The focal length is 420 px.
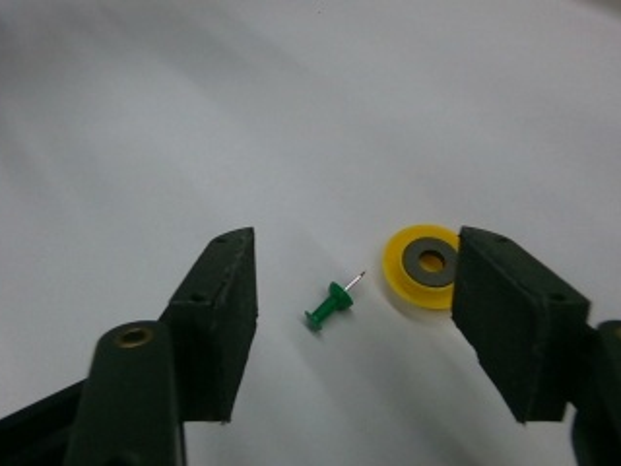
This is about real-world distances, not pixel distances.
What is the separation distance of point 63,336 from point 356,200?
0.10 m

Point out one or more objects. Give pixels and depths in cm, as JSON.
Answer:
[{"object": "small green push pin", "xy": [330, 307], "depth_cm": 12.4}]

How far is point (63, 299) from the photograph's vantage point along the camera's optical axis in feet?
0.44

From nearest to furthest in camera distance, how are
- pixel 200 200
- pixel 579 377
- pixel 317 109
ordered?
pixel 579 377
pixel 200 200
pixel 317 109

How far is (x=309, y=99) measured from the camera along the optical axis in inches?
7.22

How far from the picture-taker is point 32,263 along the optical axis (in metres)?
0.14

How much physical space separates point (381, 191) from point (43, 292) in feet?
0.39

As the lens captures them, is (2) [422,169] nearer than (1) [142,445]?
No

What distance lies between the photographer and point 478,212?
14.6cm

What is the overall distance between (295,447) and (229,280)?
0.194ft

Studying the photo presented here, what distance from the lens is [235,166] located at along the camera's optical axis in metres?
0.16

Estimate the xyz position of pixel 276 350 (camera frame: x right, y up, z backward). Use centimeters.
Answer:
(-1.0, -3.4, -12.3)

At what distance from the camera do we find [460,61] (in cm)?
19.3

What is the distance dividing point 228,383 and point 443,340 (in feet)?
0.24

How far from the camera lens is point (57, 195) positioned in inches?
6.30

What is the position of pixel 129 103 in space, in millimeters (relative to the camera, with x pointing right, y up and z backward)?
(-80, 57, -188)

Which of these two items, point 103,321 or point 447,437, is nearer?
point 447,437

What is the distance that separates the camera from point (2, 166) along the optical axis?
170mm
